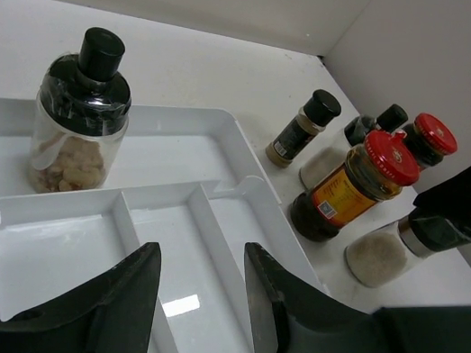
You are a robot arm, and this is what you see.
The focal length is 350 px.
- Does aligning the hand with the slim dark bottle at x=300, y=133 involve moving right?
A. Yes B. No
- A. Yes
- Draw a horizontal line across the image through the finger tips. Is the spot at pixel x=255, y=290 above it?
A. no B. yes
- A. no
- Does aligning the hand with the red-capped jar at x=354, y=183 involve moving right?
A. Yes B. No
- A. Yes
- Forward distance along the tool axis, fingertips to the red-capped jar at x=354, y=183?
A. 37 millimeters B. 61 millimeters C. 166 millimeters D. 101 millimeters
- C. 166 millimeters
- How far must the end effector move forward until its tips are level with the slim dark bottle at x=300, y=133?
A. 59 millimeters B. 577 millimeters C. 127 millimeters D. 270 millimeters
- D. 270 millimeters
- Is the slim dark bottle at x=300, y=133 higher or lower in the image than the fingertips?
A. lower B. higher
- B. higher
